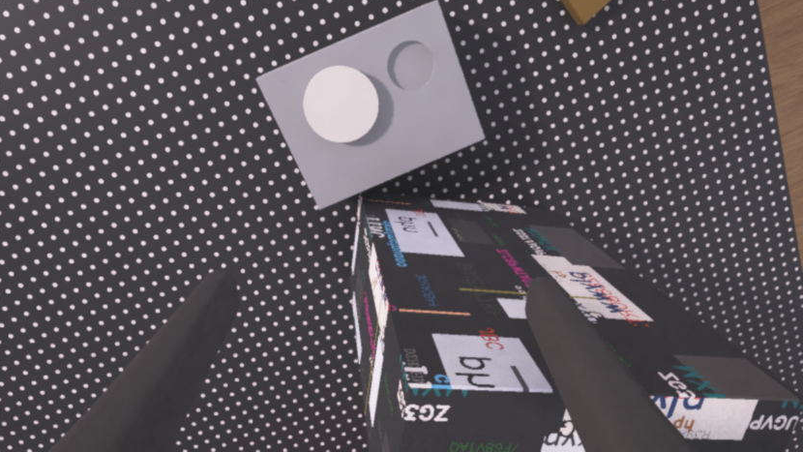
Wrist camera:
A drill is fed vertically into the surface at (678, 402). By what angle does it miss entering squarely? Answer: around 1°
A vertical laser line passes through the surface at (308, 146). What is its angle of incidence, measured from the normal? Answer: around 0°
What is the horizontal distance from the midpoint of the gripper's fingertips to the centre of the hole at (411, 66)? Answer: around 2.5 in
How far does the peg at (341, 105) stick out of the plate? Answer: around 0.3 in
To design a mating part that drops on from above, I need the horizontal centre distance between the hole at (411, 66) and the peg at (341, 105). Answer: around 2.0 in
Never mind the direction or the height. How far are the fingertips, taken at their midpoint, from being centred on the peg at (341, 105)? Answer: around 1.0 in
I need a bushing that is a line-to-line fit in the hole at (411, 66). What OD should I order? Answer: around 1.2 in
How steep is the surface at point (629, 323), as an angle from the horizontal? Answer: around 90°
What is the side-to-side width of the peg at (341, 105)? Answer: around 1.8 in
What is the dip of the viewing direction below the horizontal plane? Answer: around 69°
